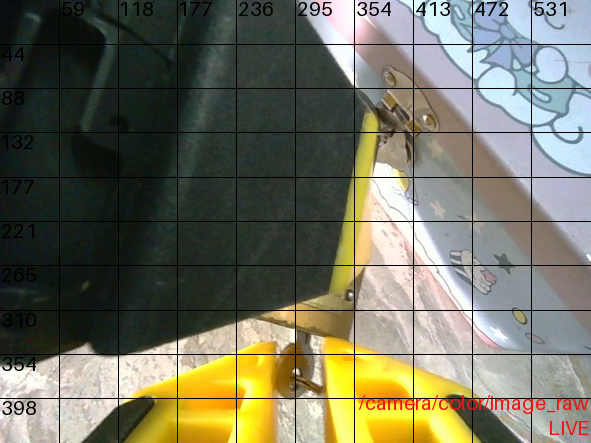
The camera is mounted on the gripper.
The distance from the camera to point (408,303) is 14.3 cm.
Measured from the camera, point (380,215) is 15.4 cm away.
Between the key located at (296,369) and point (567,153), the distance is 8.4 cm.
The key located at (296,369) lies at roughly 9.5 cm from the camera.
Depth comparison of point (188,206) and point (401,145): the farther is point (401,145).
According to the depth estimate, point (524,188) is 7.8 cm from the camera.
